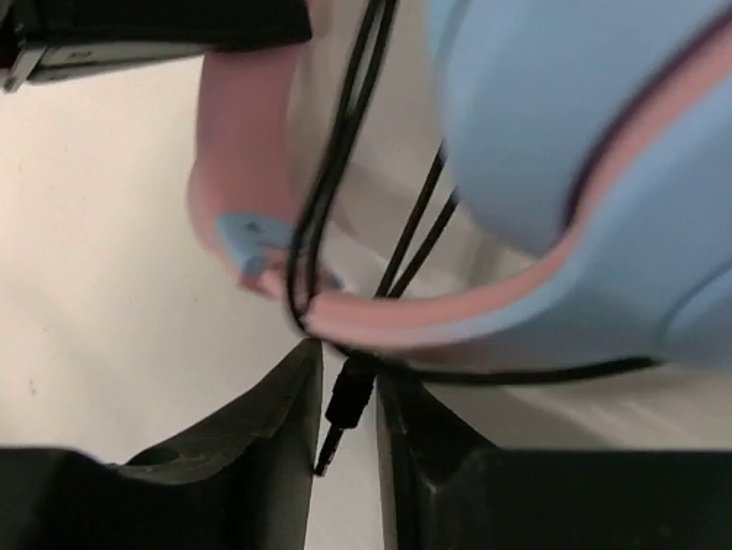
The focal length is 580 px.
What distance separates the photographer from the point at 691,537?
30 mm

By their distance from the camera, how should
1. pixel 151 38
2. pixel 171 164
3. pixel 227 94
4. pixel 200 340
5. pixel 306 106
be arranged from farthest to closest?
1. pixel 171 164
2. pixel 200 340
3. pixel 306 106
4. pixel 227 94
5. pixel 151 38

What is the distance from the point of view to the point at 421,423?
0.09 metres

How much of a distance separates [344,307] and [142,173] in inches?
7.05

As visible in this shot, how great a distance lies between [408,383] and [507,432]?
0.120 feet

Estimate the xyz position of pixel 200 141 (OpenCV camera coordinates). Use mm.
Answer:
(-47, -38, 163)

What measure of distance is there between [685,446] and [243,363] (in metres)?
0.13

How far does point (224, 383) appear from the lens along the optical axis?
200 mm

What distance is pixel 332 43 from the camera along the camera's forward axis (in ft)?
0.61

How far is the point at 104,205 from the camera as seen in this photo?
10.56 inches

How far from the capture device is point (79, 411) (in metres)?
0.26

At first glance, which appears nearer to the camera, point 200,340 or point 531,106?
point 531,106

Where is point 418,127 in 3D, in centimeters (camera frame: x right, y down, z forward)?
(1.5, -4.1, 16.0)

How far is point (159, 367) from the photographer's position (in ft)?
0.74

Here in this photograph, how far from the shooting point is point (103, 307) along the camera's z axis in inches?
10.19

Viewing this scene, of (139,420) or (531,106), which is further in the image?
(139,420)

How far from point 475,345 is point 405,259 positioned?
2.76 inches

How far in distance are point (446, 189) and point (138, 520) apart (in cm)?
11.8

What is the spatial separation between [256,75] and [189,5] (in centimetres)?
2.9

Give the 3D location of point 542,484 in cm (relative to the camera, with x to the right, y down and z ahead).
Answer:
(1.2, 1.4, 3.8)

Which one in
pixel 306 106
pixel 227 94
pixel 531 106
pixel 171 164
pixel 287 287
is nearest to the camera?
pixel 531 106

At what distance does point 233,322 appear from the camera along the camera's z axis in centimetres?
20.0
